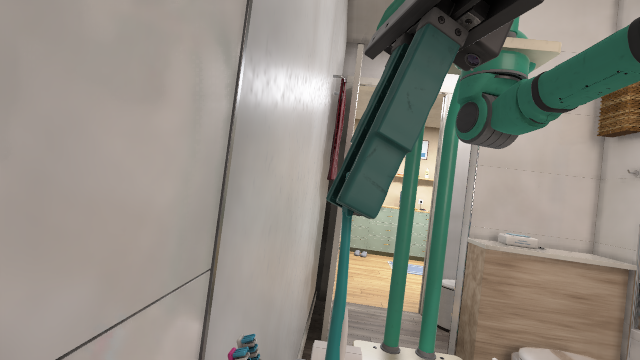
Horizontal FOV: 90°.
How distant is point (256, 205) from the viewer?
514 mm

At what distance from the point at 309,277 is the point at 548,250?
1.276 metres

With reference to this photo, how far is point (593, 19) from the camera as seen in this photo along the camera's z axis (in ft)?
5.552

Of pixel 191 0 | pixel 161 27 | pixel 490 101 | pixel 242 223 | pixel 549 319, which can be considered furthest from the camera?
pixel 549 319

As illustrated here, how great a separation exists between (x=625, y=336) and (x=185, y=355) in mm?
1922

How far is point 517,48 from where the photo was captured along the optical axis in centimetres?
72.4

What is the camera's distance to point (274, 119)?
562mm

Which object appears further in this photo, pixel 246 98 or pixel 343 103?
pixel 343 103

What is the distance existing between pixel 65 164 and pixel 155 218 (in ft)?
0.269

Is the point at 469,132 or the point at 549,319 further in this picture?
the point at 549,319

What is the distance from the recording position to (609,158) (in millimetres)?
1621

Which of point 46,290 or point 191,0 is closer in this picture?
point 46,290

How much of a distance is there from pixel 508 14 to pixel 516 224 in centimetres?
179.9

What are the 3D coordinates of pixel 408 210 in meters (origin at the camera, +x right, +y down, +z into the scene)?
(0.350, 0.121, 1.272)

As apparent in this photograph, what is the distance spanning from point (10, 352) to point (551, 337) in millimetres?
1879

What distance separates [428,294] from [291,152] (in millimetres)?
867

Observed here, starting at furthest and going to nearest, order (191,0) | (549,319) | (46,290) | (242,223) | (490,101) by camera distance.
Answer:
(549,319)
(490,101)
(242,223)
(191,0)
(46,290)

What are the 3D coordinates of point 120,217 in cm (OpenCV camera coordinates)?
(-11.3, 2.1, 18.2)

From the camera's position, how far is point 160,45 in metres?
0.199

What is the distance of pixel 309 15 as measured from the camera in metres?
0.788

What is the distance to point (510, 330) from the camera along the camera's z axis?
1.467m

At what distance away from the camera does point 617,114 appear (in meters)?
1.598

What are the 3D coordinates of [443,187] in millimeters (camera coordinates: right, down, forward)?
(488, 30, 1270)
